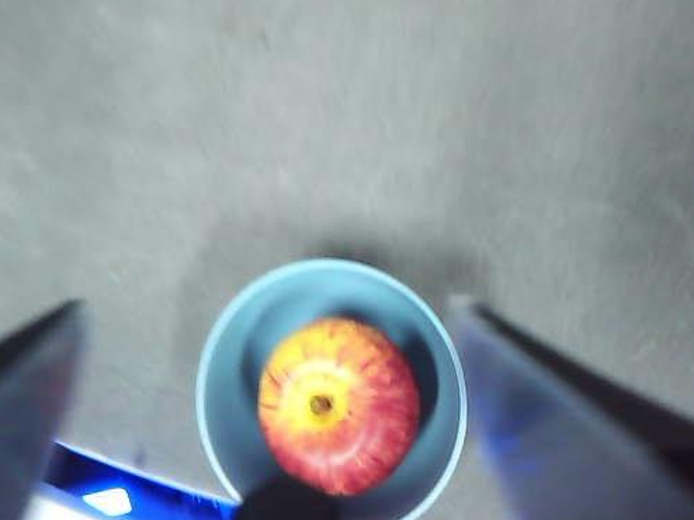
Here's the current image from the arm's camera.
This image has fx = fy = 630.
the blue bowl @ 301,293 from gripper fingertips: 0.19 m
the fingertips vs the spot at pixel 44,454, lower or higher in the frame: higher
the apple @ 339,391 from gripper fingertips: 0.16 m
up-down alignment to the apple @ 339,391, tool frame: 0.11 m down
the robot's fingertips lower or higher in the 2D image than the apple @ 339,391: higher
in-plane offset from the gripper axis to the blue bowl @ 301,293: 0.01 m to the right, 0.09 m down
